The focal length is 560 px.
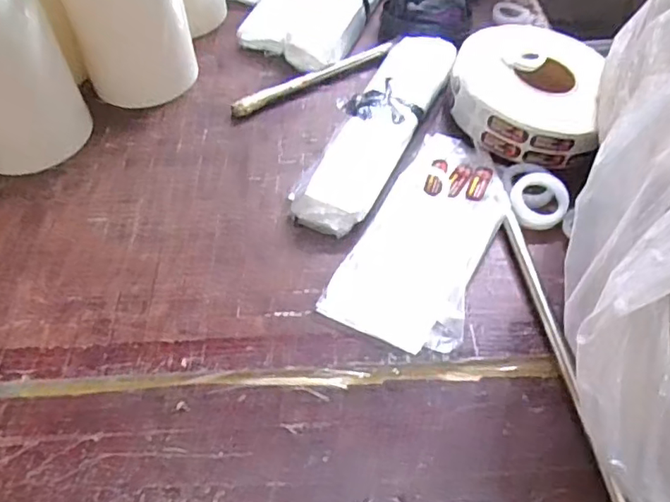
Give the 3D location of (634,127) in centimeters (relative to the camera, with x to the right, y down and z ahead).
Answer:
(20.3, -8.3, 38.2)

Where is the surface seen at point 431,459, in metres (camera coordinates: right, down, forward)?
(0.077, 0.166, 0.450)

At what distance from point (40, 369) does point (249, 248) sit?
21.4 centimetres

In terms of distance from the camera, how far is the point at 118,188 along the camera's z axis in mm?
612

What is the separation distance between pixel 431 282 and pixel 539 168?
19.3 cm

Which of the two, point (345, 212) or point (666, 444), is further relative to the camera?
point (345, 212)

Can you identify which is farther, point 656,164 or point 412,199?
point 412,199

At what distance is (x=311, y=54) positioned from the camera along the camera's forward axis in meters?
0.723

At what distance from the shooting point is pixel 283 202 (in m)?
0.606

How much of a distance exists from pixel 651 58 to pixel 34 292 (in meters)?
0.563

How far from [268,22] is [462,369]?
1.759 ft

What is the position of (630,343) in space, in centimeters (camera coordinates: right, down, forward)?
(16.8, 5.3, 32.0)

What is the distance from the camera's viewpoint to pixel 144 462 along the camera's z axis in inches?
17.42

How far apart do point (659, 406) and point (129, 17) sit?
61.9 centimetres

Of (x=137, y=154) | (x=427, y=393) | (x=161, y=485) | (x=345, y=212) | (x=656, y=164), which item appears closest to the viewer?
(x=656, y=164)

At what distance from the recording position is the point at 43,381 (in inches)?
18.88

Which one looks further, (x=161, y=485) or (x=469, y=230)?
(x=469, y=230)

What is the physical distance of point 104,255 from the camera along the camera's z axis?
0.560 metres

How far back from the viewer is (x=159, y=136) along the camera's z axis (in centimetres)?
66.3

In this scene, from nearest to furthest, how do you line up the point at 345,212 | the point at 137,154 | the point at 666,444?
the point at 666,444 < the point at 345,212 < the point at 137,154

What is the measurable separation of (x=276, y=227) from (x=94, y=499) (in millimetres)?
291

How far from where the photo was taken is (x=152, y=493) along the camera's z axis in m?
0.430

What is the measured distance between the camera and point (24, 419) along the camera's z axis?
1.508 ft
